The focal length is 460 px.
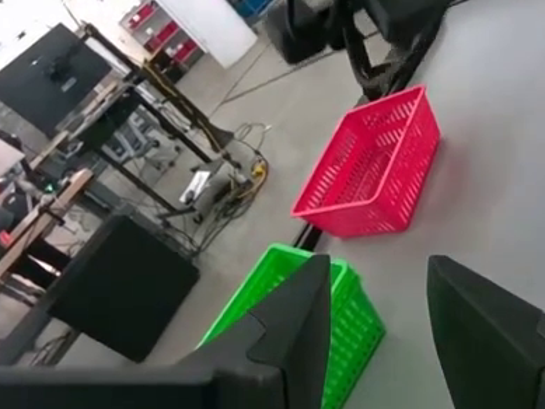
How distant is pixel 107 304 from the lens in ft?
8.288

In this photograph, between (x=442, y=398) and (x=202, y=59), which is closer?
(x=442, y=398)

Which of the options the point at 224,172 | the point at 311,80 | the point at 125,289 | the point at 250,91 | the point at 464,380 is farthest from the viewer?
the point at 250,91

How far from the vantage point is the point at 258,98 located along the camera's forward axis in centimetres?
441.0

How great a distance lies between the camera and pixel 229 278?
247.1cm

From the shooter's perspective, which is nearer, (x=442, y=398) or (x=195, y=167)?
(x=442, y=398)

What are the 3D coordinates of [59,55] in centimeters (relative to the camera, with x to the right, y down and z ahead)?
(-117.5, -83.7, 270.3)

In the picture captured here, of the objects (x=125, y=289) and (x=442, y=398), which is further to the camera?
(x=125, y=289)

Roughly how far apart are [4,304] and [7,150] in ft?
3.081

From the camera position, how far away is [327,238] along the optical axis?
0.499 meters

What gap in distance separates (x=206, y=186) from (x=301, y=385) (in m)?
3.161

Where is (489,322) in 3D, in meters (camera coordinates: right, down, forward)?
(0.034, 0.019, 0.068)

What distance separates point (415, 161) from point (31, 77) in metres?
2.711

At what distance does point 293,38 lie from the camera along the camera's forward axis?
0.348 m

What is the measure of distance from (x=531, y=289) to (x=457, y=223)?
0.318ft

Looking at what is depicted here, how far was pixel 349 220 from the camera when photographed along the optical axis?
0.429m

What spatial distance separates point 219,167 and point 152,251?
0.840m

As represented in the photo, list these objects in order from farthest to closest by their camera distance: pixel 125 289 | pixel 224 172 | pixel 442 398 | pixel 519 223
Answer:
1. pixel 224 172
2. pixel 125 289
3. pixel 519 223
4. pixel 442 398

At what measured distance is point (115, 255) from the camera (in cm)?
256.0

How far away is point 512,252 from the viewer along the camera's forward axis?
0.306 m

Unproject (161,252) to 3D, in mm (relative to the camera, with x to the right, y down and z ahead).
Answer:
(-609, 271, 2677)

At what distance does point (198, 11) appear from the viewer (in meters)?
4.862

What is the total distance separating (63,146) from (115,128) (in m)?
0.323
